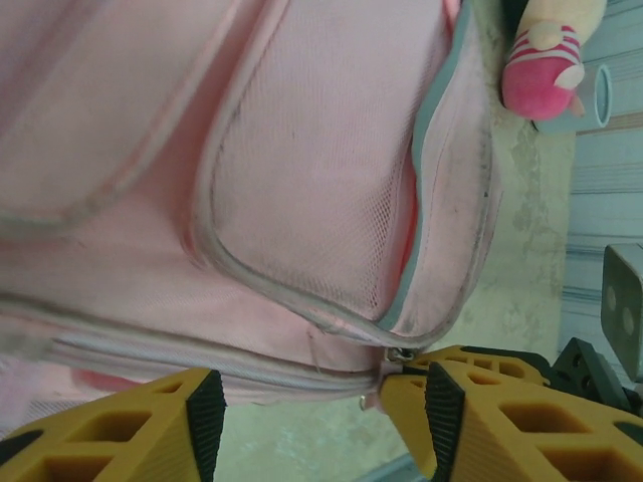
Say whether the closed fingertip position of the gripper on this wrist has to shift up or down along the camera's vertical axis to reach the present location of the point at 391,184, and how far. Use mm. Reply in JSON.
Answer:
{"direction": "up", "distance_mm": 61}

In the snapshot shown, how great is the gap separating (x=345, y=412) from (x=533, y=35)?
16.20 inches

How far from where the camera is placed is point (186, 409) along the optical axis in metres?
0.073

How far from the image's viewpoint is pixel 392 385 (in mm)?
157

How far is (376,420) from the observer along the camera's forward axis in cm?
33.4

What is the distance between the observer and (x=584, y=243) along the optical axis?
27.11 inches

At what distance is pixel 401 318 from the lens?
0.174 metres

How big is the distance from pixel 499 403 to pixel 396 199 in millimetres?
122

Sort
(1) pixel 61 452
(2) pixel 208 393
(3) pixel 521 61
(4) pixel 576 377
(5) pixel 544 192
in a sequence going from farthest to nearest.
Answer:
(5) pixel 544 192
(3) pixel 521 61
(4) pixel 576 377
(2) pixel 208 393
(1) pixel 61 452

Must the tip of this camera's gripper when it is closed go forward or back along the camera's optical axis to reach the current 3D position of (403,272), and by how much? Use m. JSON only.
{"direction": "forward", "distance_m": 0.086}

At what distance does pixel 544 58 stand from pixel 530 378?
375 millimetres

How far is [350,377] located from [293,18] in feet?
0.479

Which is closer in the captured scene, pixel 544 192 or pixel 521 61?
pixel 521 61

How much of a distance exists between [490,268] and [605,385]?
33.1 cm

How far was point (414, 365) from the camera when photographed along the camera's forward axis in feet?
0.537

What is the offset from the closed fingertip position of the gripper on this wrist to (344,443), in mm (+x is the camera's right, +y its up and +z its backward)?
(19, -125, -215)

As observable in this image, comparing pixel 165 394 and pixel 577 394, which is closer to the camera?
pixel 165 394

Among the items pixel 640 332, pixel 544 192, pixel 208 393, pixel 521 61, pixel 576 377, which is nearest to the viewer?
pixel 208 393

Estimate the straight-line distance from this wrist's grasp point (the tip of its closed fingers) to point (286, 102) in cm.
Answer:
10.5

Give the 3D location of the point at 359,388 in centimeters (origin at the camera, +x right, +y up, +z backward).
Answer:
(1.8, -6.3, -16.8)

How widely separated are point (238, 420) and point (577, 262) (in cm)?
68.5

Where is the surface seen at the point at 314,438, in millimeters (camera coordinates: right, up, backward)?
(-2, -144, -287)

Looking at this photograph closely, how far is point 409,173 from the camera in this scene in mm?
187

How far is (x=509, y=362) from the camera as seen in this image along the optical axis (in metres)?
0.154

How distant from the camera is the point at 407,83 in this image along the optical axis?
0.190 m

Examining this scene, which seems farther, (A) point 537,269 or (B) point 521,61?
(A) point 537,269

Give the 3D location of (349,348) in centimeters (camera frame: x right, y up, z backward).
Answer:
(1.3, -4.6, -16.7)
